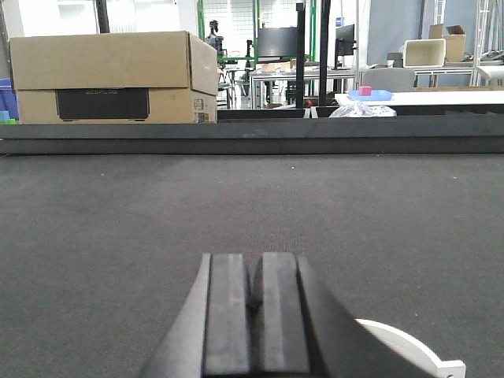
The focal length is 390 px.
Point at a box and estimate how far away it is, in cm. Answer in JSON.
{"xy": [127, 78], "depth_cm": 95.4}
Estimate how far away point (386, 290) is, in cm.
40.1
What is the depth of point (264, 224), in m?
0.56
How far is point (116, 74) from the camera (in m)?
0.95
